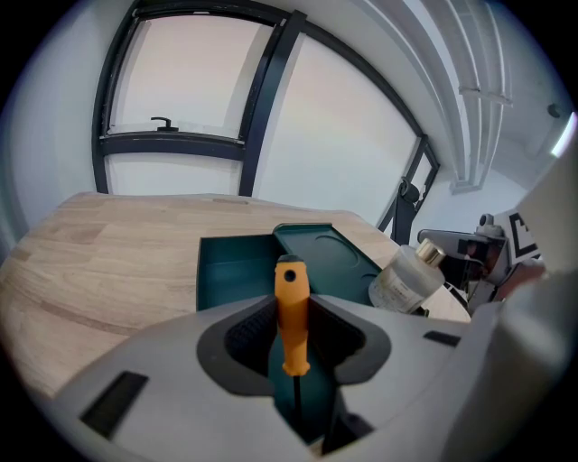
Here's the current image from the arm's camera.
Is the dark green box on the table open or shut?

Open

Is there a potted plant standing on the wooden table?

No, there is no potted plant on the table.

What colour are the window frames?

Black or very dark

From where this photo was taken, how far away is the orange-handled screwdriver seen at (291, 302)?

Around 10.2 cm

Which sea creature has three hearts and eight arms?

An octopus has three hearts and eight arms.

